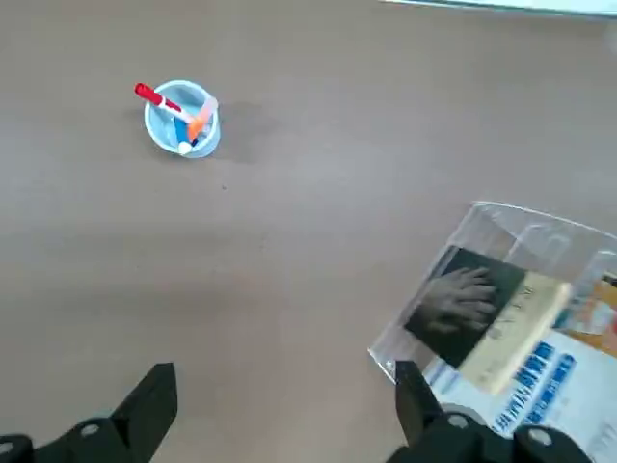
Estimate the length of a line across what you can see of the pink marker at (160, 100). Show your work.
Real size ≈ 8.4 cm
Opposite edges: (135, 85), (192, 121)
Size in pixels = √((192 - 135)² + (121 - 85)²) = 67 px
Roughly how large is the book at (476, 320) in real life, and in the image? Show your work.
Real size ≈ 16.0 cm
Opposite edges: (447, 363), (514, 266)
Size in pixels = √((514 - 447)² + (363 - 266)²) = 118 px
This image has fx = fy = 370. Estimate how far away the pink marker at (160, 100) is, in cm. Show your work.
Depth = focal length · real size / size in pixels = 370 · 8.4 / 67 = 46.4 cm
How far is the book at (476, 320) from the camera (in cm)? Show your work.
Depth = focal length · real size / size in pixels = 370 · 16.0 / 118 = 50.2 cm
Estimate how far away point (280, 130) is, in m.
0.58
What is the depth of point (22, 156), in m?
0.54
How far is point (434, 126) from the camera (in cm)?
61.4
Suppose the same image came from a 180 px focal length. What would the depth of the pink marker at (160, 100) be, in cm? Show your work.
Depth = focal length · real size / size in pixels = 180 · 8.4 / 67 = 22.6 cm
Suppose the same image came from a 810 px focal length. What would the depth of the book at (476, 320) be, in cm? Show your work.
Depth = focal length · real size / size in pixels = 810 · 16.0 / 118 = 109.8 cm
